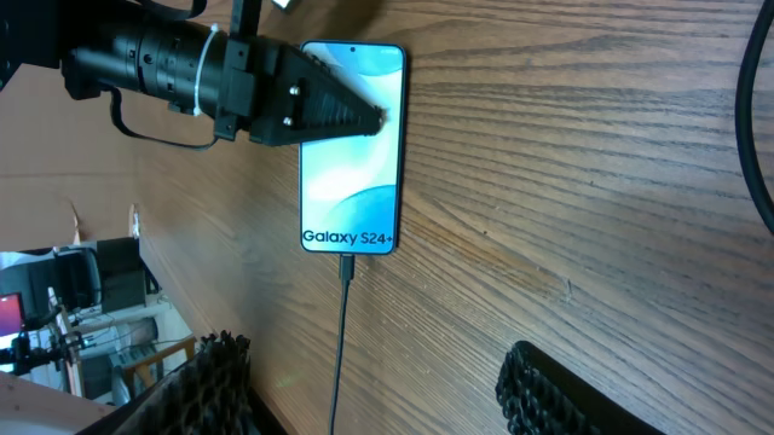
> Is the gap between the fingertips and the phone @ x=351, y=164 smaller than 40 centimetres?
Yes
